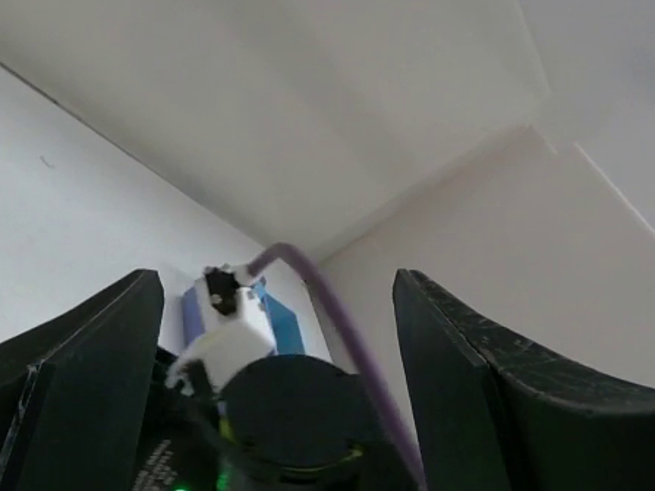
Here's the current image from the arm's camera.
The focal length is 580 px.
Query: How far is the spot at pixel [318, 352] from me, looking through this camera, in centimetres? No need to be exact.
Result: The depth is 97 centimetres.
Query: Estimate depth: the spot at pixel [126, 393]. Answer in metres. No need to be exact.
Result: I'd estimate 0.12 metres.
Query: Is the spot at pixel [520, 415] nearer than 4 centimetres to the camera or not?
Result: no
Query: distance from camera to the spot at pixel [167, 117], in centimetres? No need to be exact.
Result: Around 79 centimetres.
